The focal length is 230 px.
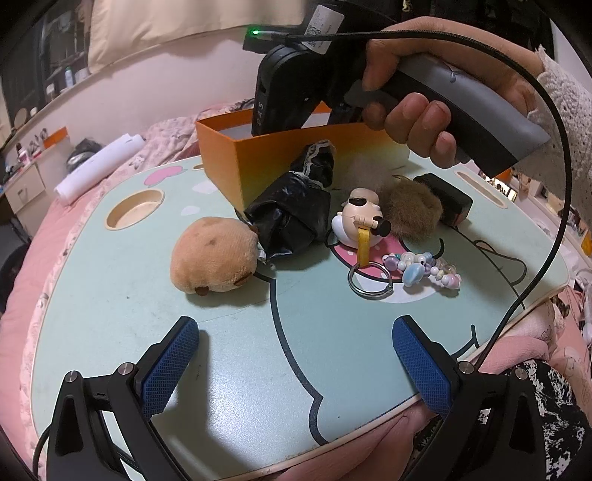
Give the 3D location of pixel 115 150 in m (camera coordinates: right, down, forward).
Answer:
(-0.827, -0.428, 0.766)

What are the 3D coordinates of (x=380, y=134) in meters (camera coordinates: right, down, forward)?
(0.083, -0.105, 0.199)

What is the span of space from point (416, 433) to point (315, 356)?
0.219ft

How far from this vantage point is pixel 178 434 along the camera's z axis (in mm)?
68

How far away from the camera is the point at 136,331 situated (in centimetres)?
10.7

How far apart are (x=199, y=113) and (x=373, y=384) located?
1384mm

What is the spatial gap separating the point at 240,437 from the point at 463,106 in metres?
0.183

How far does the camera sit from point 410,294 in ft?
0.422

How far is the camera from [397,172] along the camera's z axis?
257 mm

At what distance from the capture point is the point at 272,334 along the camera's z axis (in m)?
0.112

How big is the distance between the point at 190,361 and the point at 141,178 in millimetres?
286

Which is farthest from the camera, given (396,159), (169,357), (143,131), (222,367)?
(143,131)

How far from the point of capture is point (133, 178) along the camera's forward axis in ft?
0.894

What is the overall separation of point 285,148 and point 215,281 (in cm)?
10.3

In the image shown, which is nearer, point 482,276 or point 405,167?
point 482,276

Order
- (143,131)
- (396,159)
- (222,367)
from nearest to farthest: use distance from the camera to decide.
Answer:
(222,367) → (396,159) → (143,131)

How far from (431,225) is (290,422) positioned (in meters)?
0.157

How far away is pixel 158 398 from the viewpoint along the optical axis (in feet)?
0.195

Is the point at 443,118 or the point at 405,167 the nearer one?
the point at 443,118

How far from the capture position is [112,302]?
12.1cm

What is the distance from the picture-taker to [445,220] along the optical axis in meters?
0.178

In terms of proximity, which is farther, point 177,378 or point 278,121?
point 278,121

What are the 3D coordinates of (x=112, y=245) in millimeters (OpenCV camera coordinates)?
(-172, 2, 166)
